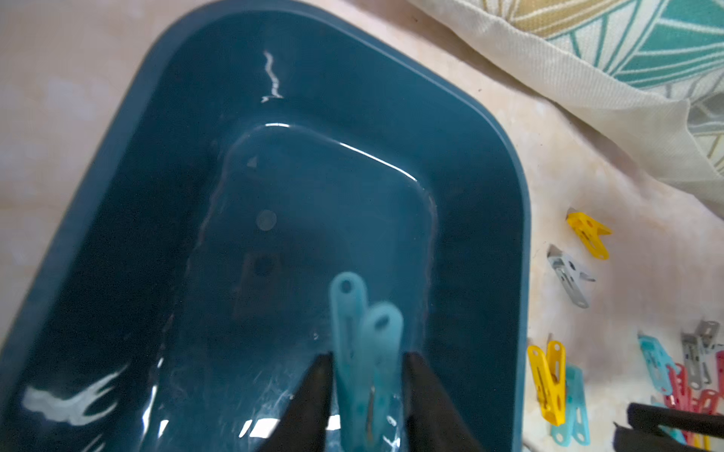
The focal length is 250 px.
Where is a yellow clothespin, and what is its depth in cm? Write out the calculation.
Pixel: (546, 364)
Opposite edges: (536, 387), (565, 381)
Size in pixels = √((565 - 536)² + (387 - 381)²) = 30 px
Actual size ≈ 2.3 cm
Distance from the camera = focal length · actual size / size in pixels = 250 · 2.3 / 30 = 19.2 cm
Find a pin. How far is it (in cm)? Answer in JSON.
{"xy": [574, 429], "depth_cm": 21.1}
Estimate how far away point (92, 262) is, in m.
0.068
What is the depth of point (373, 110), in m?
0.137
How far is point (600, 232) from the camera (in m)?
0.254
